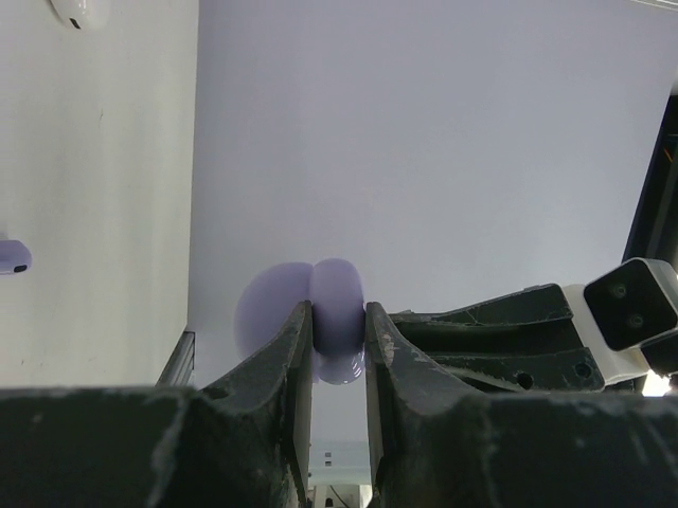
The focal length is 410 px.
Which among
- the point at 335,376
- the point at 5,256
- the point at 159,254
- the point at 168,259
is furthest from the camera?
the point at 168,259

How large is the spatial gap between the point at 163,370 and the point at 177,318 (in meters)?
0.08

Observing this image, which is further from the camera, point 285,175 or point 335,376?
point 285,175

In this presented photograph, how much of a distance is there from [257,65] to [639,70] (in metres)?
0.73

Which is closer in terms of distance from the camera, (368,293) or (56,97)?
(56,97)

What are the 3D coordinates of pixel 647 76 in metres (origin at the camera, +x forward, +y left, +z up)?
(0.804, -0.595, 0.347)

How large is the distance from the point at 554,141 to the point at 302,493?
877mm

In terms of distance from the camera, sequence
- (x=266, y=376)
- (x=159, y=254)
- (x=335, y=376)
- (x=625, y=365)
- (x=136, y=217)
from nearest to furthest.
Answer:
(x=266, y=376)
(x=335, y=376)
(x=625, y=365)
(x=136, y=217)
(x=159, y=254)

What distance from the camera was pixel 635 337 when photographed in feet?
0.71

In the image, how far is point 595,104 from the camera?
0.80 meters

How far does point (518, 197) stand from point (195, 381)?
2.412ft

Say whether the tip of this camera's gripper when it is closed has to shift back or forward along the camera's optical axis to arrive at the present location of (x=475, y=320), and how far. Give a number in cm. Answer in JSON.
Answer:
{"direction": "forward", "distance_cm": 5.5}

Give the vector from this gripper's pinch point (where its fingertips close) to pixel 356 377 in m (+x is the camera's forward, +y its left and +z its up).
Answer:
(0.003, -0.006, -0.027)

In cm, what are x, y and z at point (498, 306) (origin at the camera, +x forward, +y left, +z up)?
(21.4, -7.9, -2.8)

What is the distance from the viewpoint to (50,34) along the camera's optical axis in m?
0.22

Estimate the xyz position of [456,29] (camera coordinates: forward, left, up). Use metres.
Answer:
(0.726, -0.196, 0.397)

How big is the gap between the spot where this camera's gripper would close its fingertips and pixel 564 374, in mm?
126

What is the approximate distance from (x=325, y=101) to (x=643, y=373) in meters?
0.63

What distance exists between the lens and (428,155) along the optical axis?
2.529 feet

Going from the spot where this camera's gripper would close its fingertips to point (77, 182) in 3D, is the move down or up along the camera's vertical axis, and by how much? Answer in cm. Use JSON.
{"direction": "up", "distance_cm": 6.5}

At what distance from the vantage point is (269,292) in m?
0.16

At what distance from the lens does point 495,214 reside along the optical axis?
819 millimetres

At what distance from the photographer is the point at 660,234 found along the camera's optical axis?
2.24 metres

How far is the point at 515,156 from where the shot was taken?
0.80 meters

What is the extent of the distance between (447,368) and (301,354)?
0.10m

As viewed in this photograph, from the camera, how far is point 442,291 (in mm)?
838

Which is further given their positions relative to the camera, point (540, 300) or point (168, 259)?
point (168, 259)
